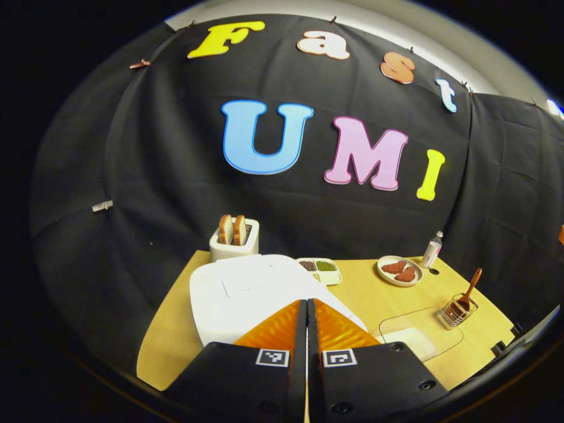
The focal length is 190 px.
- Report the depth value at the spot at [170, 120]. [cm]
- The camera is 54.3 cm from the spot at [170, 120].
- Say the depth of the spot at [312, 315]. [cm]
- Roughly 11.2 cm.
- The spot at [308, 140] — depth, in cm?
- It's 63.6 cm away.
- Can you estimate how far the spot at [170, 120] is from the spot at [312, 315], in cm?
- It comes to 78.6 cm.
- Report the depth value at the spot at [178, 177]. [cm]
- About 63.6 cm.
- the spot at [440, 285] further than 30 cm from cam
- Yes
